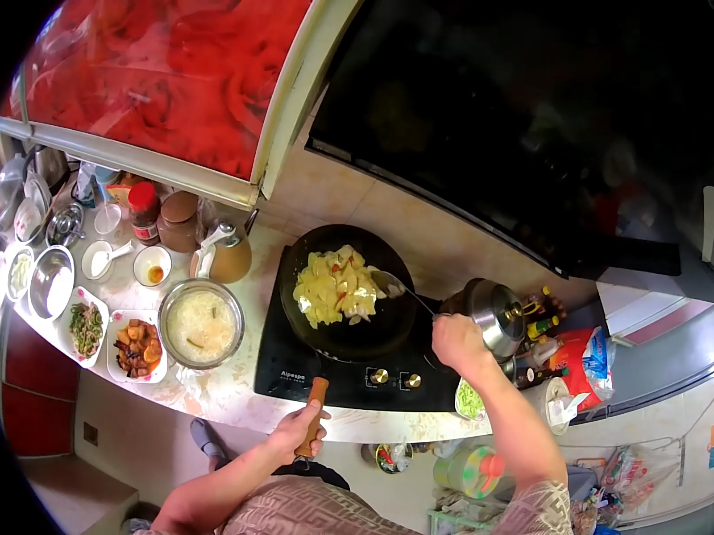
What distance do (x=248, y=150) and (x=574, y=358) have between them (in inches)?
39.63

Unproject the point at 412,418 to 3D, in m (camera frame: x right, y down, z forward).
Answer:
(0.143, 0.420, 0.669)

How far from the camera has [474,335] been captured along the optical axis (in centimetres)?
38.8

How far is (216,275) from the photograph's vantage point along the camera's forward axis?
622 mm

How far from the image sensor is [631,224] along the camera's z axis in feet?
1.770

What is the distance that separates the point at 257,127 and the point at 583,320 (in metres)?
1.187

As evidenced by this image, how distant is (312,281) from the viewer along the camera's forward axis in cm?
63.8

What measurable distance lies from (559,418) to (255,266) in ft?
3.235

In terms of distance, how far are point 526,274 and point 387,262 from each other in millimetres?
580

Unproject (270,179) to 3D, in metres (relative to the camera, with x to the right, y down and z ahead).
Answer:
(-0.075, -0.075, 0.219)

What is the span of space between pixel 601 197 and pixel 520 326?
577 mm

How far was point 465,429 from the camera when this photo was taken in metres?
0.698

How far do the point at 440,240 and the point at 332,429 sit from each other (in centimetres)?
60.3

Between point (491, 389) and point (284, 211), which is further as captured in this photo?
point (284, 211)

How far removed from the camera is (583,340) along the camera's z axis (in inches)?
27.41

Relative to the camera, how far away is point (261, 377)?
57.8 cm

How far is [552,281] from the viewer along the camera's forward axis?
2.797 feet

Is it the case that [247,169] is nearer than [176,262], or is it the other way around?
[247,169]

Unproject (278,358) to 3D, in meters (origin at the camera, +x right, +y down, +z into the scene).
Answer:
(-0.193, 0.218, 0.624)

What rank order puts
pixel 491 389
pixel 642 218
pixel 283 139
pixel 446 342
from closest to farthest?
pixel 283 139, pixel 491 389, pixel 446 342, pixel 642 218

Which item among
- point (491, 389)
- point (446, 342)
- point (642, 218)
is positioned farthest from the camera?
point (642, 218)

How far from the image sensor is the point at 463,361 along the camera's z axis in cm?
35.7

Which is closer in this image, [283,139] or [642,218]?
[283,139]
